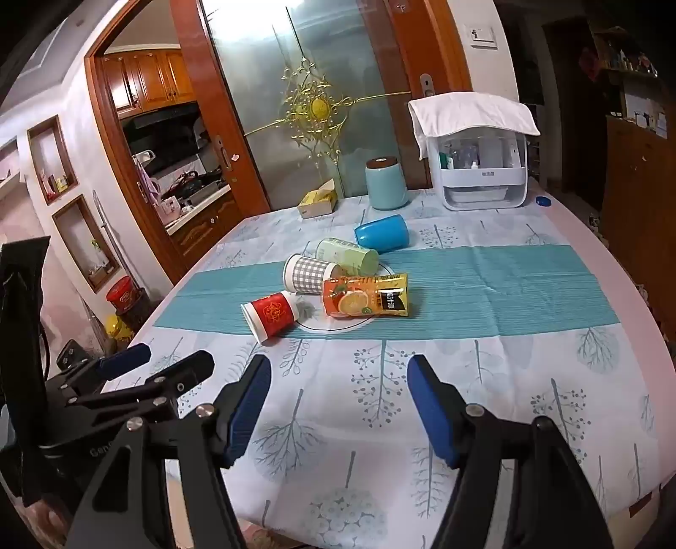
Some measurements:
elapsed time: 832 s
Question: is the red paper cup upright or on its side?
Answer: on its side

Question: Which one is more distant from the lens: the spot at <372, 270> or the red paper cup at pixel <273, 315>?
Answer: the spot at <372, 270>

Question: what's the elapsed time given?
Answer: The elapsed time is 832 s.

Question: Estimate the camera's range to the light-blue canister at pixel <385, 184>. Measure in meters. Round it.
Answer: 0.64 metres

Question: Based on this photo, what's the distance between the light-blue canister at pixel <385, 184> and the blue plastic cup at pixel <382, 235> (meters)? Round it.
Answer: 0.23 metres

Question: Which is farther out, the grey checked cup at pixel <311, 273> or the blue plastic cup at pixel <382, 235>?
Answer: the blue plastic cup

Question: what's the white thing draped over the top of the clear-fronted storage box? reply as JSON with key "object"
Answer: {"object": "towel"}

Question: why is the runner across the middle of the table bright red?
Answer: It isn't red, the runner is teal.

